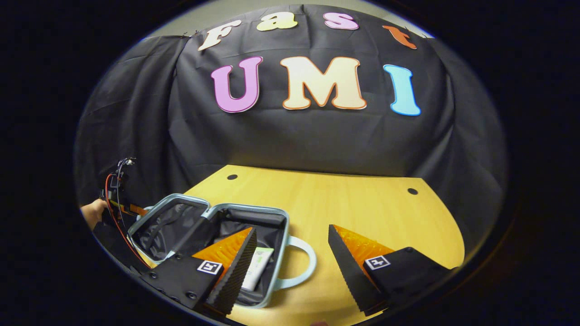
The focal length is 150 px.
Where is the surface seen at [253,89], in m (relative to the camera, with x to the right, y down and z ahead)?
(-0.161, -0.391, 0.543)

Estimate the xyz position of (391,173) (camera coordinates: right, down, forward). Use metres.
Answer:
(0.536, 0.038, 0.628)

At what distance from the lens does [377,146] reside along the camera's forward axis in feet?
1.913

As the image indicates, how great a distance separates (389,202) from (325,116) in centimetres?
48.0

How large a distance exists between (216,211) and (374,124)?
0.719 meters

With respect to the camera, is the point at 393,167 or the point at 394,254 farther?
the point at 393,167

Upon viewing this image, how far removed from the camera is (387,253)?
72mm

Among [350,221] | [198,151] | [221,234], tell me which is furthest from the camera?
[198,151]

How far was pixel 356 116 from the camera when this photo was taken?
0.542 m

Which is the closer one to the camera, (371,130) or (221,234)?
(221,234)

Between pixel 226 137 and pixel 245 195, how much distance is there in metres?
0.360

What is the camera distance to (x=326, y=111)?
21.87 inches

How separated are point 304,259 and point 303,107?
608 mm

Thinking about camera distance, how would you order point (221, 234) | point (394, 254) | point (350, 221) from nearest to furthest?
point (394, 254) < point (221, 234) < point (350, 221)

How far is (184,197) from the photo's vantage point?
1.366 ft

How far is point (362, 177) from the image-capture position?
651 mm

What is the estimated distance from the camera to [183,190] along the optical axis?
0.870 m

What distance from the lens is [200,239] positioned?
0.938ft

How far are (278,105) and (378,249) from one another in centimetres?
62.8

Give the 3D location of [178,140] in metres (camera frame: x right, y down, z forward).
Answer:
(-0.736, -0.197, 0.733)

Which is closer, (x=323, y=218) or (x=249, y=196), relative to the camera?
(x=323, y=218)

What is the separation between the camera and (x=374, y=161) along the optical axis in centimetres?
62.0

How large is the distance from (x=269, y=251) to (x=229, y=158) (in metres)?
0.596
